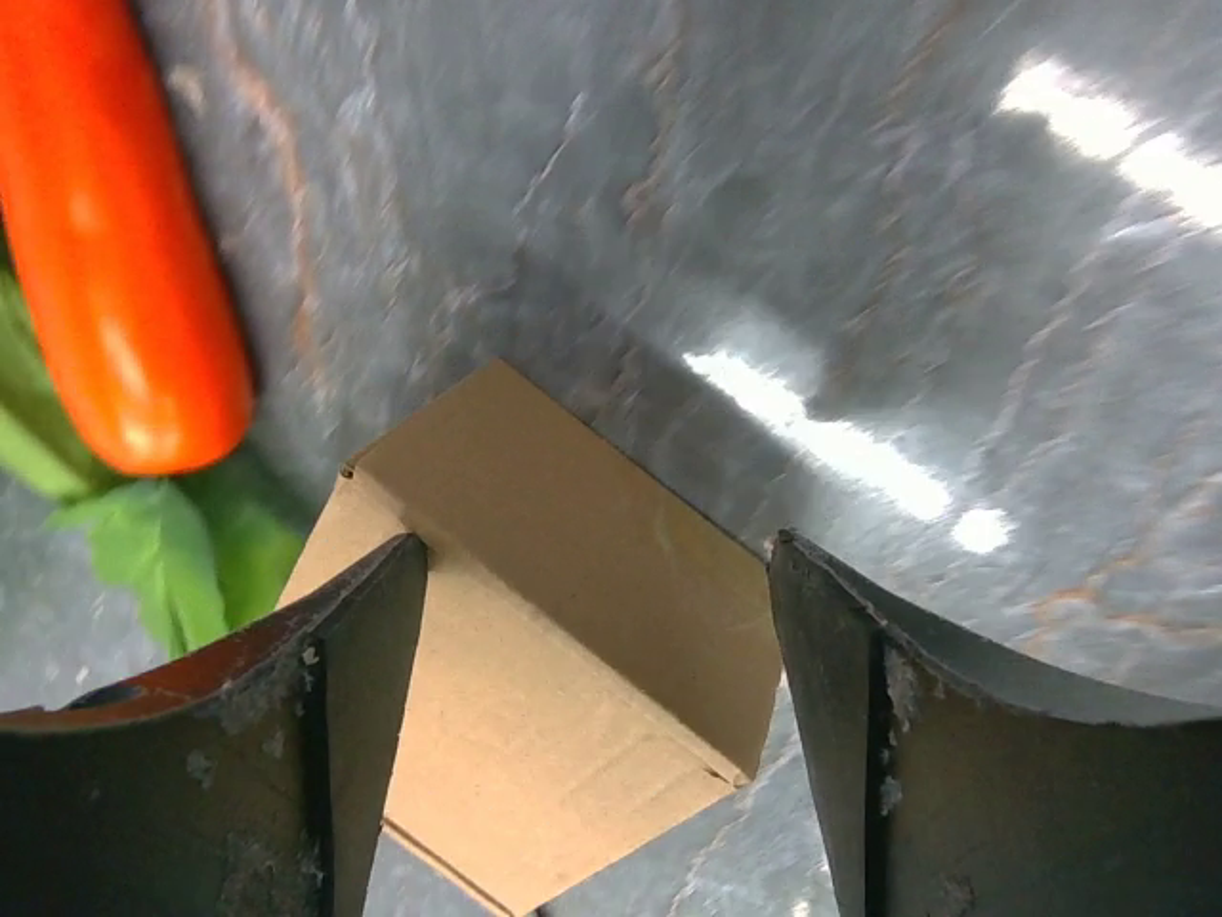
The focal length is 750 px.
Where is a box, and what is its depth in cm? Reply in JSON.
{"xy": [596, 677], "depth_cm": 14.7}
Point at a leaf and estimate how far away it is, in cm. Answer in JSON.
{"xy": [149, 543], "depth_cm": 23.0}
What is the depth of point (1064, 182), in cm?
13.4
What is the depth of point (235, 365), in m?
0.205
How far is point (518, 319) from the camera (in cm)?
18.5
